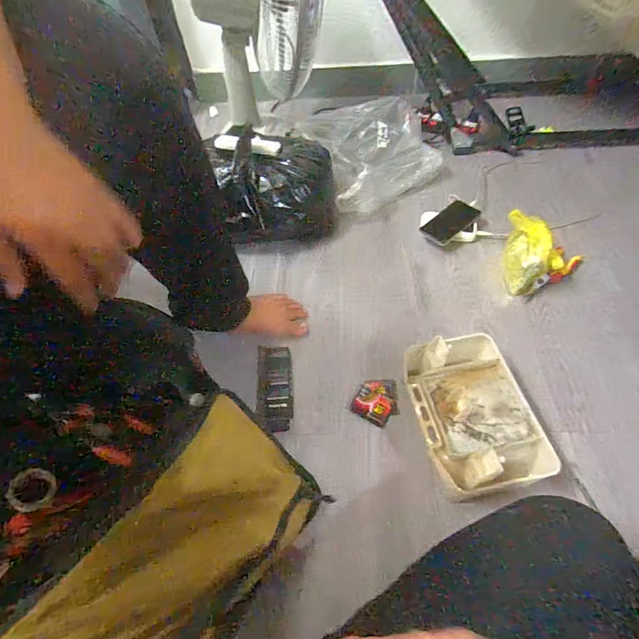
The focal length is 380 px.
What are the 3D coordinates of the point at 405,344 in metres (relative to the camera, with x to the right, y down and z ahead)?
(0.169, 0.049, 0.741)

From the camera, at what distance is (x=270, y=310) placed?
77.2 cm

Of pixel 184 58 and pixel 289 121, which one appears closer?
pixel 289 121

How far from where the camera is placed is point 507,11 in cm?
142.3

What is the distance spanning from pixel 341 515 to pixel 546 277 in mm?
652

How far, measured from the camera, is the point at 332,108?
112.4 cm

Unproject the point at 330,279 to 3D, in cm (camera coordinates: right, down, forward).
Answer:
(2.6, -9.3, 86.7)

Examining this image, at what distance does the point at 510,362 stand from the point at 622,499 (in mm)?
266

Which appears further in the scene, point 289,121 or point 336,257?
point 289,121

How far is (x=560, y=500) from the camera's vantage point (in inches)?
18.89

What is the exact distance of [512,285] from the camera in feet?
2.687

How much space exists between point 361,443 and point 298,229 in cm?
49.7

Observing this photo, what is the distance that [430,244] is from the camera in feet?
3.027

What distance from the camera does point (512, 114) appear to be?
1.148m

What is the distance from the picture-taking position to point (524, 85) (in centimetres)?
112.1

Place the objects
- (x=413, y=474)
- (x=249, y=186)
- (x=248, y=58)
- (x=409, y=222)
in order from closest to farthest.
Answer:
(x=413, y=474), (x=249, y=186), (x=409, y=222), (x=248, y=58)

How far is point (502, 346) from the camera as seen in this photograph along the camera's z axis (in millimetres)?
743

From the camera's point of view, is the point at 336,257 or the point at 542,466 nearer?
the point at 542,466

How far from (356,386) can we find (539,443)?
0.997 feet

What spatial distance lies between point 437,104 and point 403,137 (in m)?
0.312

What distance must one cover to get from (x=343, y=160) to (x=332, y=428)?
739mm

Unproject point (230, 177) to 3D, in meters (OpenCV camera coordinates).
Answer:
(-0.197, -0.316, 0.843)

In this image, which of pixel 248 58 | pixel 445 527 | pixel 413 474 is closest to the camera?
pixel 445 527
